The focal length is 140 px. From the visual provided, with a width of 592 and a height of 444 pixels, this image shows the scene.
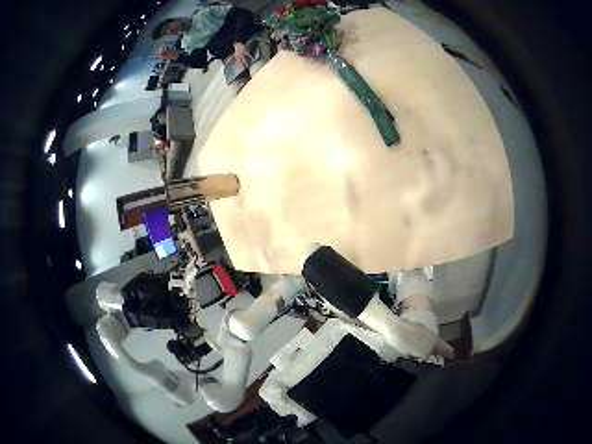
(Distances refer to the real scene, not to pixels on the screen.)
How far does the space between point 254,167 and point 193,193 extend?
236mm

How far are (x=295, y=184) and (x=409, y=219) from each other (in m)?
0.32

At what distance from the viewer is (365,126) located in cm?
25.8

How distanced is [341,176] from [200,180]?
1.512 ft

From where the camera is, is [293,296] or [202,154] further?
[202,154]

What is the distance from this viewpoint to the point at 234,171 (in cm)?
56.3

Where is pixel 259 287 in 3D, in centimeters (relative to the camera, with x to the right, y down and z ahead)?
(-56.3, 120.7, 226.3)

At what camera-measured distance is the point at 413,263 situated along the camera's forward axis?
0.26 m

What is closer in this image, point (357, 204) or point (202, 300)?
point (357, 204)

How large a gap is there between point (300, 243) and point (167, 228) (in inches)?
81.69

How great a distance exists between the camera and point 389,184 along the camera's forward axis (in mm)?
265

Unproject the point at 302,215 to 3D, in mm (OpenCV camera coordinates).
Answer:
(31, -9, 423)

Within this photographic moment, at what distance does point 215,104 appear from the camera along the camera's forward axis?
1.60m

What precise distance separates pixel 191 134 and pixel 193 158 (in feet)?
1.66

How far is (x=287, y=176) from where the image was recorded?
416 millimetres

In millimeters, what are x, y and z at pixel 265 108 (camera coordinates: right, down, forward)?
(-90, -371, 389)

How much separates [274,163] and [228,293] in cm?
188.6

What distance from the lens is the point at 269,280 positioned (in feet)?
6.71

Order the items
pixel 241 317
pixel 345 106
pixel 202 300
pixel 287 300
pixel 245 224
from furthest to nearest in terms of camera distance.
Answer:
pixel 202 300 > pixel 245 224 > pixel 287 300 > pixel 241 317 > pixel 345 106

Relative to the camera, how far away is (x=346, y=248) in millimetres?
365

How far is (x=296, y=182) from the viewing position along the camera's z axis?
402 millimetres

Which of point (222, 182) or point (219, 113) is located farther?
point (219, 113)

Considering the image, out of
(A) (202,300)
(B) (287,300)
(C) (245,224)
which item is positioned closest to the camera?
(B) (287,300)
